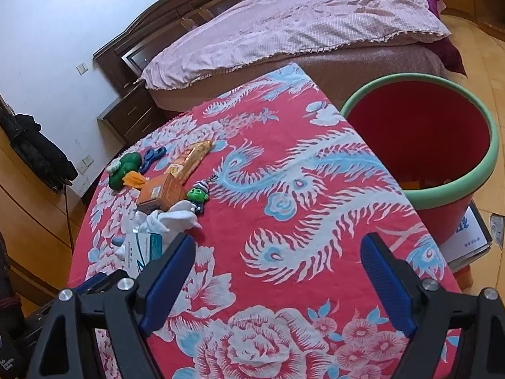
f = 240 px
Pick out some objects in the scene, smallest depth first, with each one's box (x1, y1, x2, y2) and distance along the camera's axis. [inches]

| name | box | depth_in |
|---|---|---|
| white cloth | [114, 200, 202, 261] | 9.3 |
| brown cardboard box | [137, 173, 187, 214] | 10.0 |
| green toy figurine | [186, 177, 213, 216] | 11.0 |
| orange snack package | [165, 140, 213, 184] | 12.9 |
| red trash bin | [341, 73, 499, 244] | 14.7 |
| green plush toy | [106, 152, 142, 191] | 16.3 |
| blue scissors | [139, 147, 166, 175] | 16.8 |
| wooden nightstand | [98, 80, 167, 145] | 62.6 |

